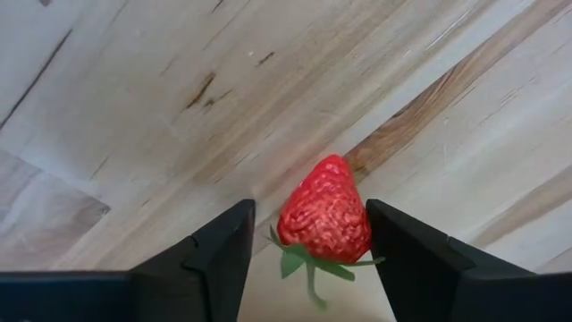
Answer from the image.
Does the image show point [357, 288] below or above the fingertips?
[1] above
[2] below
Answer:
[2]
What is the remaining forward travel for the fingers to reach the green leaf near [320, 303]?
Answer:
0.8 inches
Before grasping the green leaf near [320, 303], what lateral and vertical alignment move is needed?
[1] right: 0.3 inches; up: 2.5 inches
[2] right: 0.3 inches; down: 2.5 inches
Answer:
[2]
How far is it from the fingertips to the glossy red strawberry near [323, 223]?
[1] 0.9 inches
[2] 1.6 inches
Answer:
[1]
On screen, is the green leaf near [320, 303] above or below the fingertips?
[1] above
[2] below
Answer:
[2]
